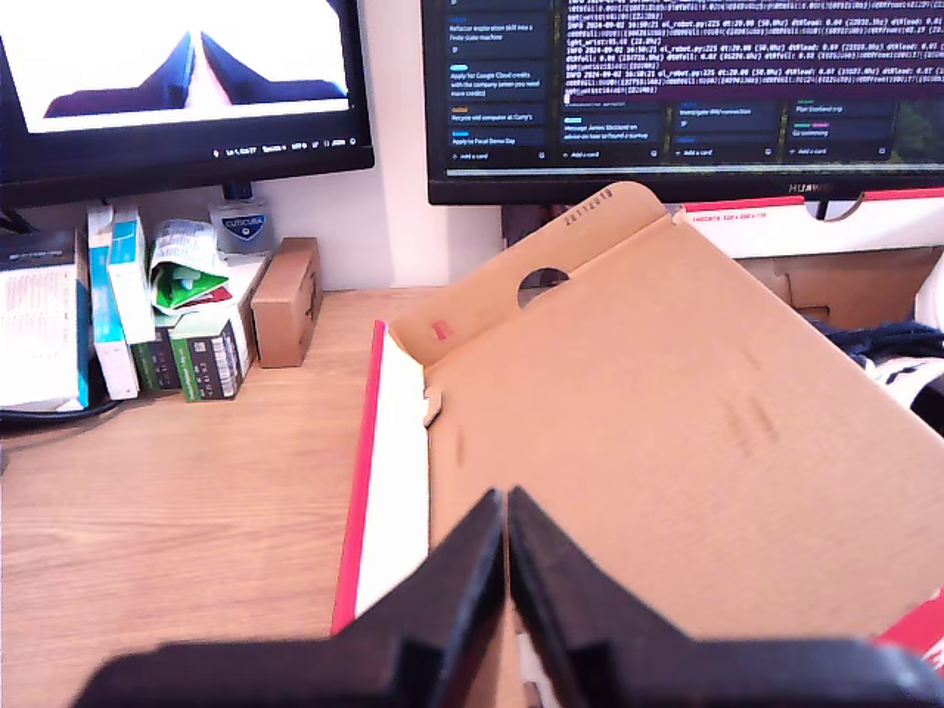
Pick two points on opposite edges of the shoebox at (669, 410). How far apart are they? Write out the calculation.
Real span ≈ 25.8 cm
Edge pixels: (365, 405), (911, 414)
Span in pixels = √((911 - 365)² + (414 - 405)²) = 546 px
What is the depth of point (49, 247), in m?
0.484
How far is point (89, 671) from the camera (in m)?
0.277
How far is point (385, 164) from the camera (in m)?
0.605
